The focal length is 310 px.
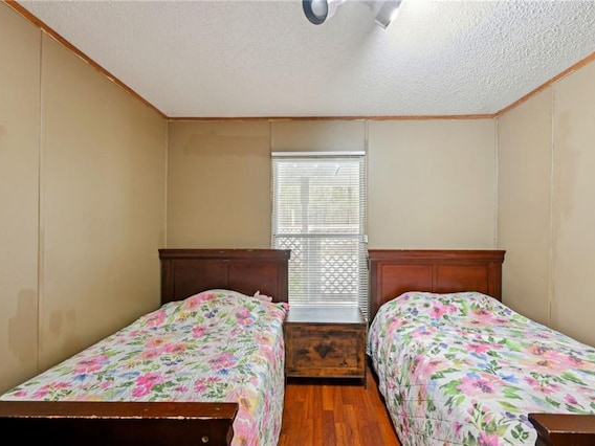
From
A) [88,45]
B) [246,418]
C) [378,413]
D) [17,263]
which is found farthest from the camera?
[378,413]

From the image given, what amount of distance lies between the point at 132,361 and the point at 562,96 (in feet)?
10.1

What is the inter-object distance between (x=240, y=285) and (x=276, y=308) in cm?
46

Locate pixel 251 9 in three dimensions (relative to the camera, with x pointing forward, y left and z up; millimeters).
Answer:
(1468, 211, 996)

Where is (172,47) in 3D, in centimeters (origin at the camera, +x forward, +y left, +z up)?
(180, 71, 99)

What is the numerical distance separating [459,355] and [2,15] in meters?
2.72

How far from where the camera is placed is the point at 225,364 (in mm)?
1607

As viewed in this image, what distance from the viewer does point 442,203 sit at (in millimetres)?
2835

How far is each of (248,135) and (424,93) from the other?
1564mm

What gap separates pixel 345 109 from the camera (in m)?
2.67

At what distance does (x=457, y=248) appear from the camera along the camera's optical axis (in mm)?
2809

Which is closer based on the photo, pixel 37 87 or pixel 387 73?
pixel 37 87

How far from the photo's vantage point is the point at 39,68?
5.26 feet

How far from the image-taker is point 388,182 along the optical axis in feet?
9.42

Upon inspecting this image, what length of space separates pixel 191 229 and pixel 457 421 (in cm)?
249

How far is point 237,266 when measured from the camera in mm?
2888

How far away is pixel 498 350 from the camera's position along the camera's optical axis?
5.71 ft

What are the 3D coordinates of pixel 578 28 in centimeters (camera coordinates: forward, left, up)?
(155, -145, 100)

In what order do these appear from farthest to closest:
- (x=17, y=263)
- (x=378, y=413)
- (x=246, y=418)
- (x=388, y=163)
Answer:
(x=388, y=163)
(x=378, y=413)
(x=17, y=263)
(x=246, y=418)

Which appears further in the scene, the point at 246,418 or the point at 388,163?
the point at 388,163

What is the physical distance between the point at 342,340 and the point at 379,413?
533 millimetres

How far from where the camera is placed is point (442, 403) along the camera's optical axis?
138 cm

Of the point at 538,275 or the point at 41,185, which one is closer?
the point at 41,185
